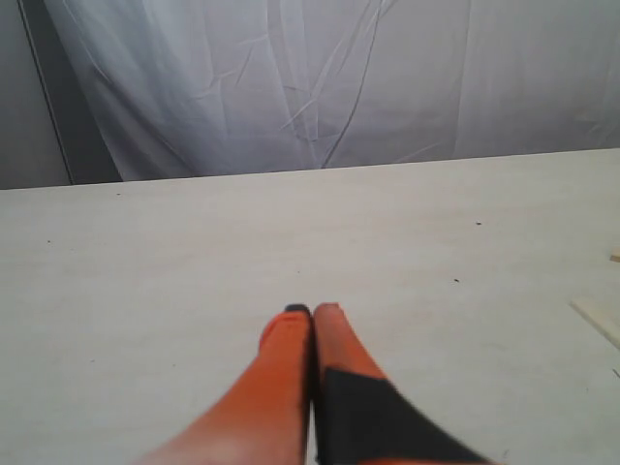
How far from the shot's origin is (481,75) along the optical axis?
801mm

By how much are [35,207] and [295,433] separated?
65.8cm

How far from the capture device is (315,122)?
818 mm

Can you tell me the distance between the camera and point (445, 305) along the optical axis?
1.416ft

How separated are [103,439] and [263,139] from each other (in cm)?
58.2

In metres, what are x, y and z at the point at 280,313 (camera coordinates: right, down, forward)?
(-0.025, 0.090, 0.421)

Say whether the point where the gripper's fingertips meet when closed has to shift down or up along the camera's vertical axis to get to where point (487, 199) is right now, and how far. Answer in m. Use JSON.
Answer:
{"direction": "up", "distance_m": 0.047}

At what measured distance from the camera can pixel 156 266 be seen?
19.51 inches

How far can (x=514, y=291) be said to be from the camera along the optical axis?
448mm

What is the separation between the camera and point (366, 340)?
1.292 feet

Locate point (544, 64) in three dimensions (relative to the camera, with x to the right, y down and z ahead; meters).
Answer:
(0.394, -0.244, 0.801)

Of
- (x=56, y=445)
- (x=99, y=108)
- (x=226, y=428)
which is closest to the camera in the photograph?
(x=226, y=428)

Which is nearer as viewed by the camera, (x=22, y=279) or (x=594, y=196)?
(x=22, y=279)

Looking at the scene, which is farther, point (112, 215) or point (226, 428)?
point (112, 215)

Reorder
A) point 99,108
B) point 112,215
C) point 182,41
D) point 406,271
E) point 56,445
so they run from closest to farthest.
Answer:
point 56,445
point 406,271
point 112,215
point 182,41
point 99,108

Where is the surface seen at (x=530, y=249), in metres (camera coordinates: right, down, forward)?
(0.237, 0.041, 0.512)

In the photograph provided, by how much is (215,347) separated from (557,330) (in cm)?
28.4

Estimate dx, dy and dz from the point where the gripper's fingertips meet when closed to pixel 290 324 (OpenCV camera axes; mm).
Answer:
(-6, -7, -16)

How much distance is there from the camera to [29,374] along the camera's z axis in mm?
371

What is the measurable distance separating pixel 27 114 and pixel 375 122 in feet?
2.143

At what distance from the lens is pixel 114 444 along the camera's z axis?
0.316 metres

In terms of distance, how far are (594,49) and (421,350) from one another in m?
0.675

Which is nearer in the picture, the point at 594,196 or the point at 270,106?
the point at 594,196

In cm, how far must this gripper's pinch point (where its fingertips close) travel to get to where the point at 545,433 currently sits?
27.5

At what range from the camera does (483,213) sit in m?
0.584

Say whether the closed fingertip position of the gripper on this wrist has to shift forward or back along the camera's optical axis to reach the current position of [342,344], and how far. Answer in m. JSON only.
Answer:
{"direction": "back", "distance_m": 0.025}

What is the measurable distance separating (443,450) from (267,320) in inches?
14.36
